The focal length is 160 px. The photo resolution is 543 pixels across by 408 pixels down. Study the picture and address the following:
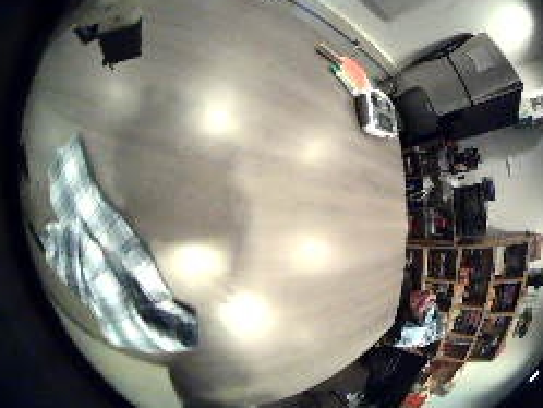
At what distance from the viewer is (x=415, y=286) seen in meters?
1.527

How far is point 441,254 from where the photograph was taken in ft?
3.783

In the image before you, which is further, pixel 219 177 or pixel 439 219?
pixel 439 219

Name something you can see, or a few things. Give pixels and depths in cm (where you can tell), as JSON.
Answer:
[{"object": "table", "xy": [267, 177], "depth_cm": 28.4}, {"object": "checked garment", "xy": [103, 243]}]

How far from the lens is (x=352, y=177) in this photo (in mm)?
364

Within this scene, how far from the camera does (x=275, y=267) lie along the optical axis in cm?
28.6

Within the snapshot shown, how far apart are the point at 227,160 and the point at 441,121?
76.68 inches

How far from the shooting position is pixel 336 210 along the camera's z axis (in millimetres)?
341

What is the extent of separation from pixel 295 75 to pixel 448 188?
2160 mm

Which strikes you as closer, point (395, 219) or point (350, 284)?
point (350, 284)

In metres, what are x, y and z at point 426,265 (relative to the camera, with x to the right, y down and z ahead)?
(1.603, 0.792, 1.264)

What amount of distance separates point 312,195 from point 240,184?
0.463 ft

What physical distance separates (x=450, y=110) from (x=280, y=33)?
1625 mm

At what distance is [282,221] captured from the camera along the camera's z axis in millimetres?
293

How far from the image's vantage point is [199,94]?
23.8 centimetres

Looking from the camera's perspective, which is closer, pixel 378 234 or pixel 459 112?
pixel 378 234

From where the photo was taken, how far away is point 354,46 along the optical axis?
39.90 inches

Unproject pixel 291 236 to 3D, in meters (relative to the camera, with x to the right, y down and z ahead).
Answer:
(0.034, 0.059, 0.299)
